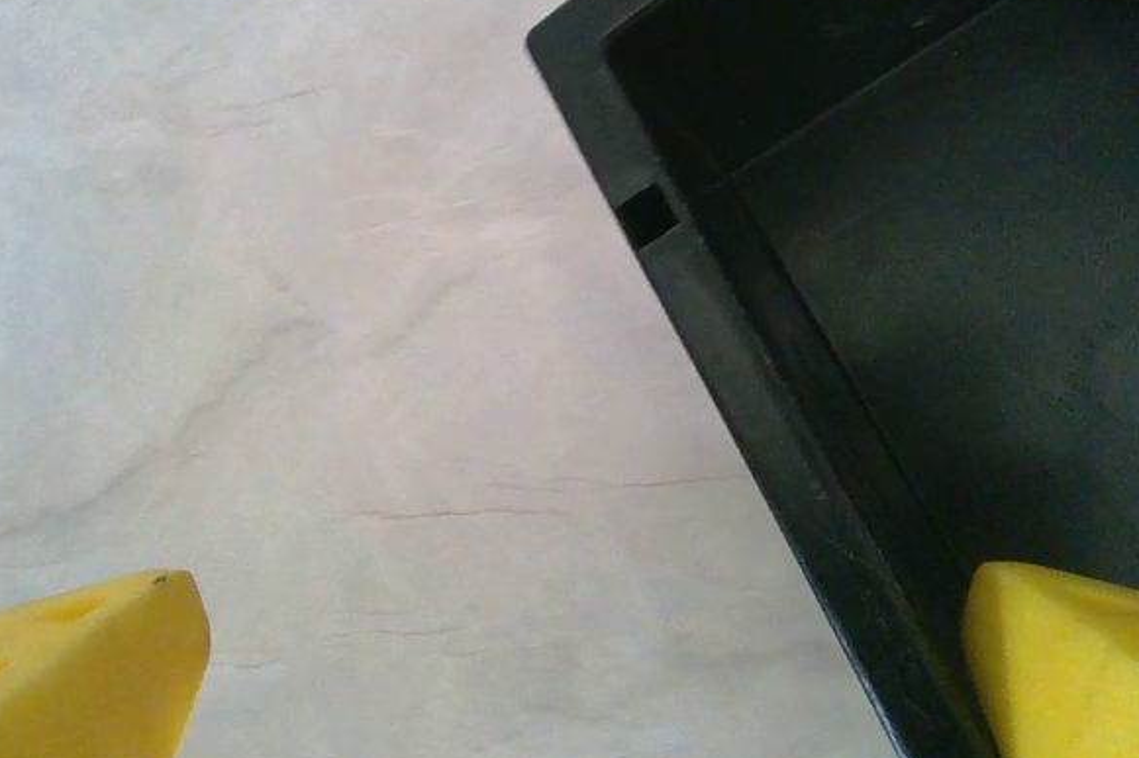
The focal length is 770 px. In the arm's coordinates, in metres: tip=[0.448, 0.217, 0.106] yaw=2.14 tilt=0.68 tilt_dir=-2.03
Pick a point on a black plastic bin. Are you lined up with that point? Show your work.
Black plastic bin: at (881, 100)
Spot straight below the gripper: (732, 512)
Gap right in the picture: about 0.036 m
Gap up in the picture: about 0.087 m
Picture right, in the arm's axes = (cos(yaw), sin(yaw)) = (cos(2.14), sin(2.14)) = (-0.539, 0.842)
Picture up, in the arm's axes = (-sin(yaw), cos(yaw)) = (-0.842, -0.539)
Move = gap right * picture right + gap up * picture up = 0.036 * (-0.539, 0.842) + 0.087 * (-0.842, -0.539) = (-0.093, -0.017) m
Target = tip + move = (0.448, 0.217) + (-0.093, -0.017) = (0.355, 0.200) m
Distance to move = sqrt((-0.093)^2 + (-0.017)^2) = 0.095 m
Lined up (within 0.02 m)? 0.095 >= 0.02, so no
